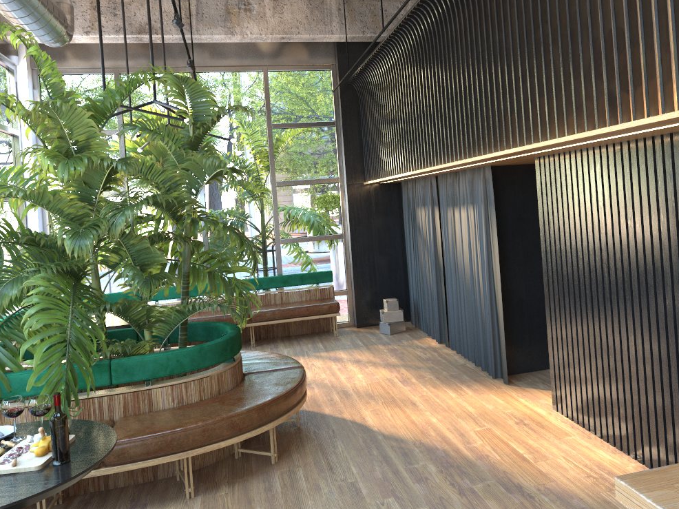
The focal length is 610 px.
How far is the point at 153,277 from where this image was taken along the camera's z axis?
4540 mm

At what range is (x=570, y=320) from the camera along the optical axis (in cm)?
448

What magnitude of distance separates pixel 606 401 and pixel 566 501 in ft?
3.00

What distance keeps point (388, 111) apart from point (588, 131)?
13.8 feet

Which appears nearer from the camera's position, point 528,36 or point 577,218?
point 528,36

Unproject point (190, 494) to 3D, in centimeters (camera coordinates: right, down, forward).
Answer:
(-93, 151, 411)

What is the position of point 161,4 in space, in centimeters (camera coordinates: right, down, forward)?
(-212, -298, 727)

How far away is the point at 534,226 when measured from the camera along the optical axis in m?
5.84

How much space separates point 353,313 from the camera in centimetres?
895

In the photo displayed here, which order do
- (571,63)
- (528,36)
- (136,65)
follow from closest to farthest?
(571,63)
(528,36)
(136,65)

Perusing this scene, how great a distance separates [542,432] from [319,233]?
4.98 meters

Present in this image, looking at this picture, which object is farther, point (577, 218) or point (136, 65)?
point (136, 65)

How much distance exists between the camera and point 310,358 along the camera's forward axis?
7317 millimetres

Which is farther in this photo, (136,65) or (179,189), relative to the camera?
(136,65)

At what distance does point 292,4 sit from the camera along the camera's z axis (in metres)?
7.70

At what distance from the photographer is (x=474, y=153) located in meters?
4.70

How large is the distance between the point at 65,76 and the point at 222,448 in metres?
5.82

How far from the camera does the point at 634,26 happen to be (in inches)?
106

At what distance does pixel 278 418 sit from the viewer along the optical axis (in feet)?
14.4

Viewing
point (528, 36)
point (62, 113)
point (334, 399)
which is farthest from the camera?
point (334, 399)

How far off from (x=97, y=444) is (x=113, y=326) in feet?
11.2

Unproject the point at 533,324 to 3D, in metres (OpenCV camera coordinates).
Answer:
(1.89, 0.68, 5.91)

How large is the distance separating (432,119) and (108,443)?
12.5 ft
